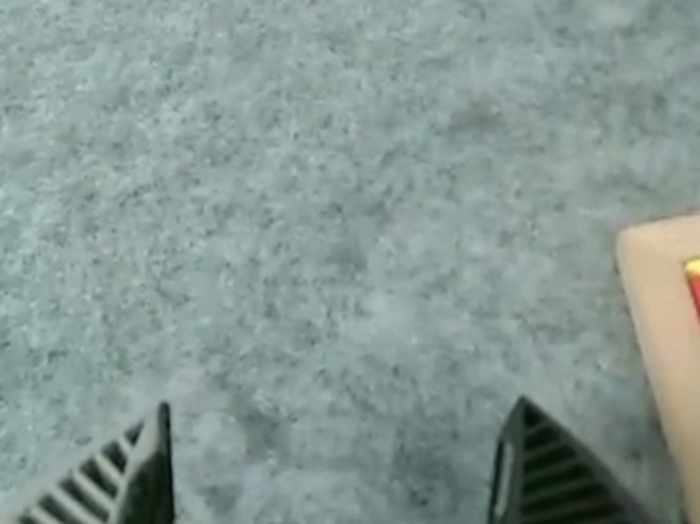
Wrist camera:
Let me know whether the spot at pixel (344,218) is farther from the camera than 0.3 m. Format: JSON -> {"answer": false}
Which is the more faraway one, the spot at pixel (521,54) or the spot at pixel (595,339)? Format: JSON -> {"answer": "spot at pixel (521,54)"}
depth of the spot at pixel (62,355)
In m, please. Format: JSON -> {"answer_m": 0.195}
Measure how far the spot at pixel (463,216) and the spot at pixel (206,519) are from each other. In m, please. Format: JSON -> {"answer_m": 0.079}
